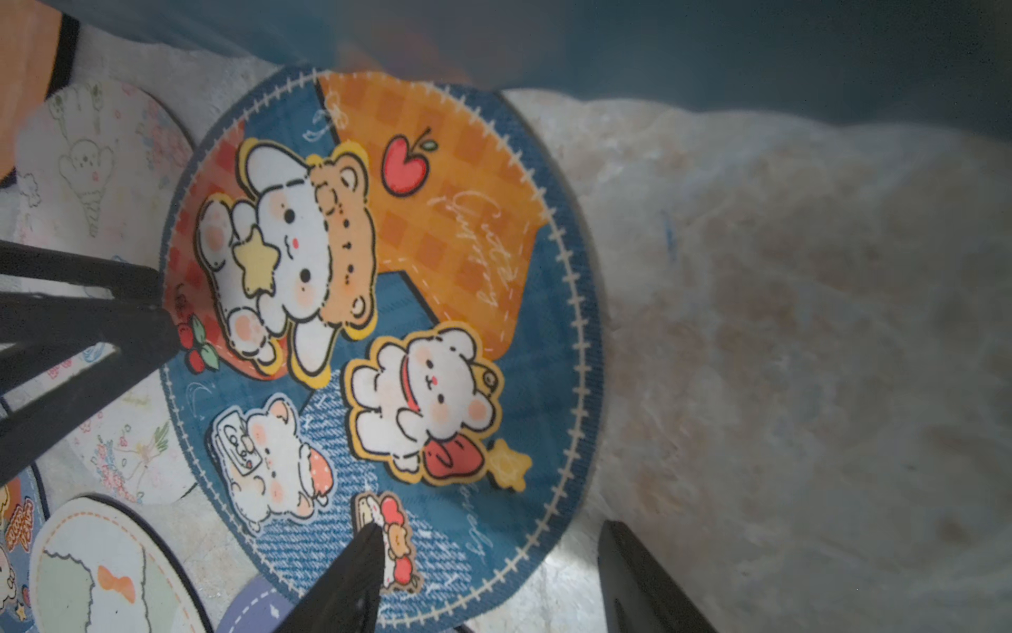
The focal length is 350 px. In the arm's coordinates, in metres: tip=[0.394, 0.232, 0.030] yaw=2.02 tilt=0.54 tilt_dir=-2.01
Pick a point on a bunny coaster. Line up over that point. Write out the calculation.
Bunny coaster: at (385, 376)
Going straight down, the gripper lands at: (509, 509)
Error right in the picture ≈ -0.044 m
Error up in the picture ≈ 0.035 m
Picture right, in the arm's axes = (cos(yaw), sin(yaw)) = (cos(2.02), sin(2.02)) = (-0.434, 0.901)
Picture up, in the arm's axes = (-sin(yaw), cos(yaw)) = (-0.901, -0.434)
Move = error right × picture right + error up × picture up = -0.044 × (-0.434, 0.901) + 0.035 × (-0.901, -0.434) = (-0.012, -0.055) m
New position = tip + move = (0.394, 0.232) + (-0.012, -0.055) = (0.382, 0.177) m
Length of the move = √((-0.012)² + (-0.055)²) = 0.056 m
Lined up before moving (within 0.02 m)? 0.056 ≥ 0.02, so no
